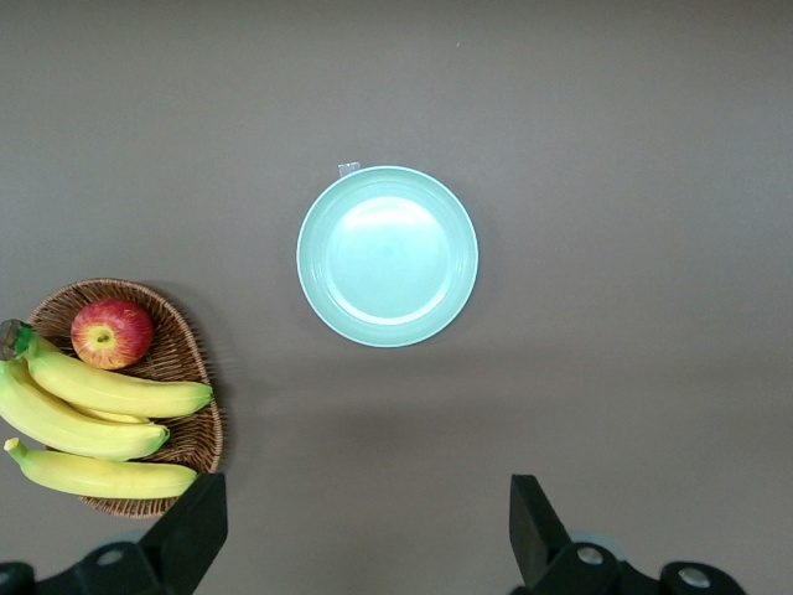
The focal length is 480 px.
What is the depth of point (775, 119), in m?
0.53
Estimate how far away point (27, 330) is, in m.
0.45
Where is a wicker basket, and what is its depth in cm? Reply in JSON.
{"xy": [193, 445], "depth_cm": 56.4}
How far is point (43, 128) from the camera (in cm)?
54.0
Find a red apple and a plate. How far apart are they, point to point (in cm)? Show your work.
Red apple: pixel (112, 329), depth: about 49.8 cm
Plate: pixel (387, 242), depth: about 54.0 cm
Difference in the image plane: about 30.2 cm
Depth difference = 54.0 - 49.8 = 4.2 cm
Total distance = sqrt(difference in the image plane^2 + depth difference^2) = sqrt(30.2^2 + 4.2^2) = 30.5 cm
